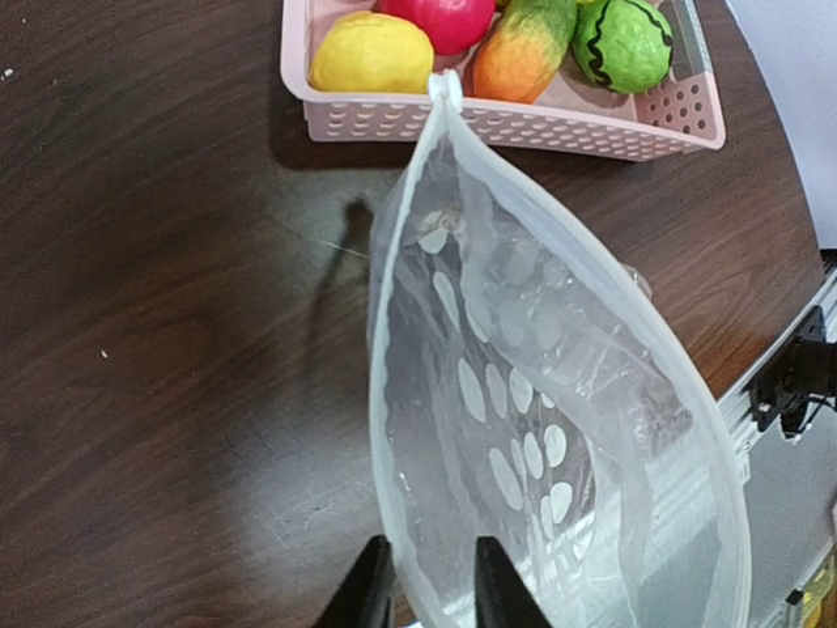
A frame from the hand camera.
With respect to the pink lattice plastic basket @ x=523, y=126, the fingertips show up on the left side of the frame.
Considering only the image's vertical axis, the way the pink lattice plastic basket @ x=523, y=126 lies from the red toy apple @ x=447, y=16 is down.
